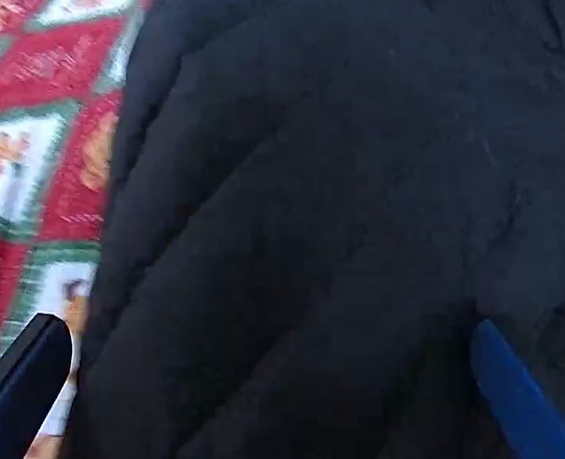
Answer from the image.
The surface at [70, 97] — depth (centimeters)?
23.5

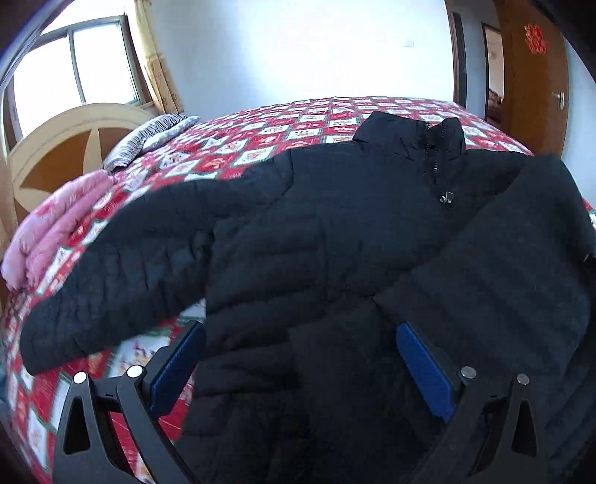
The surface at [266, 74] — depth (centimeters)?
146.6

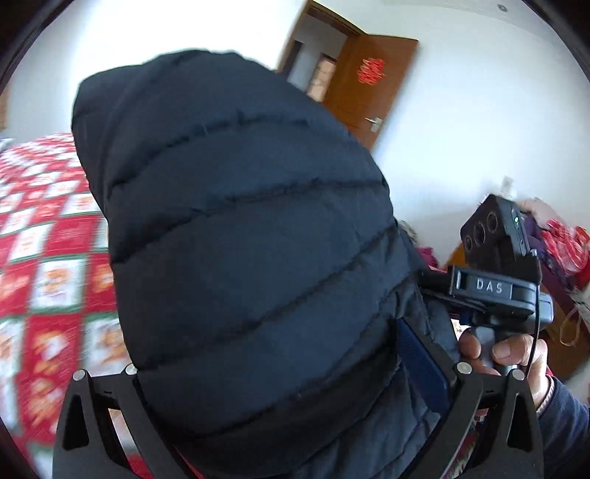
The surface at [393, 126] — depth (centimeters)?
159.1

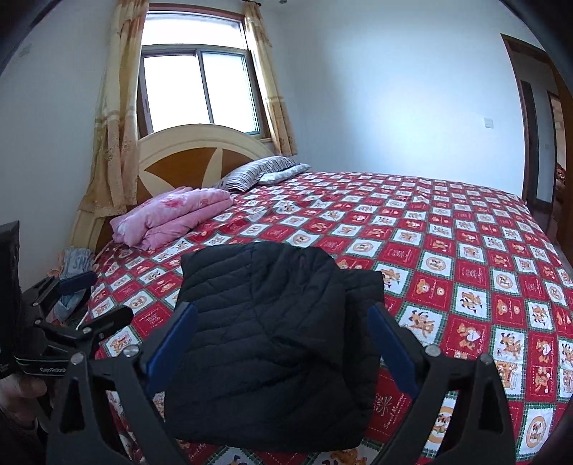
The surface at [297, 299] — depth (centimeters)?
23.8

